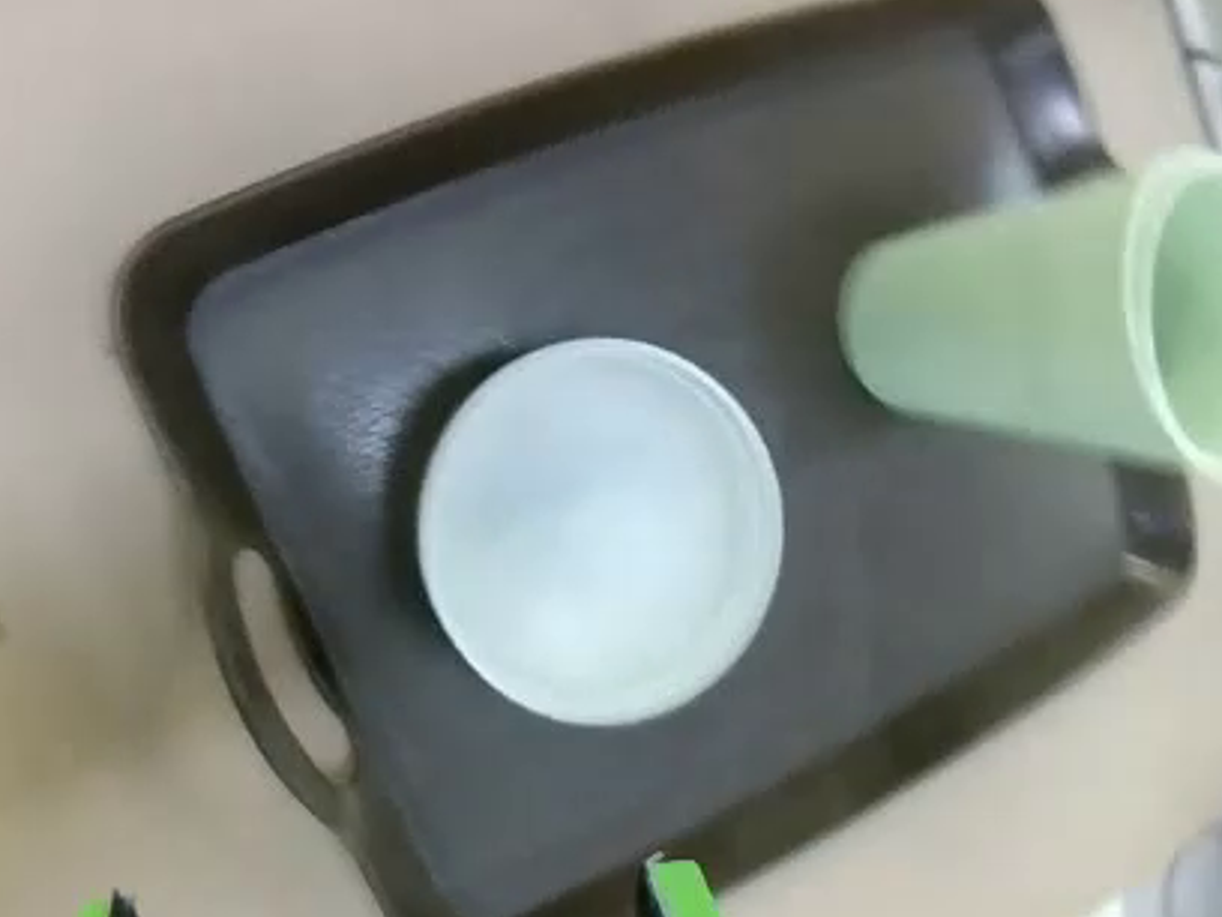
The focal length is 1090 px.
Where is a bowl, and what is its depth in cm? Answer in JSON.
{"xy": [600, 513], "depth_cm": 36.8}
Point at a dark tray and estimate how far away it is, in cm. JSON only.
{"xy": [687, 193], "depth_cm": 36.7}
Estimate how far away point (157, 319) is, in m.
0.320
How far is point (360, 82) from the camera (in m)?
0.339
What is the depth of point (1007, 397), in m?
0.304
